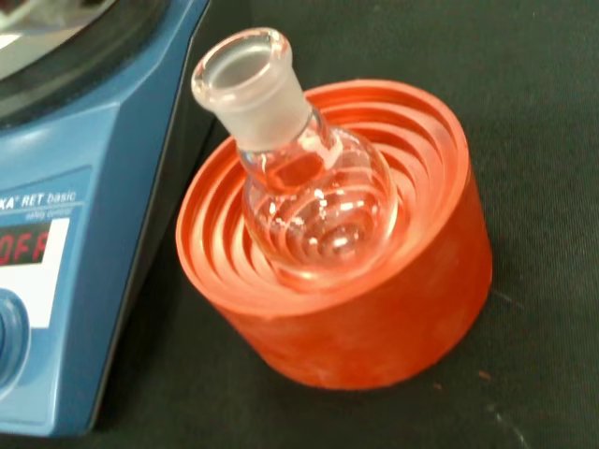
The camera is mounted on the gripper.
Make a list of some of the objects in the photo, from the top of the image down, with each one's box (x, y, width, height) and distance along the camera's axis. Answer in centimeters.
- blue hotplate stirrer: [0, 0, 250, 436]; 21.5 cm
- clear glass flask: [192, 28, 206, 261]; 16.9 cm
- orange flask stand: [176, 80, 316, 309]; 15.5 cm

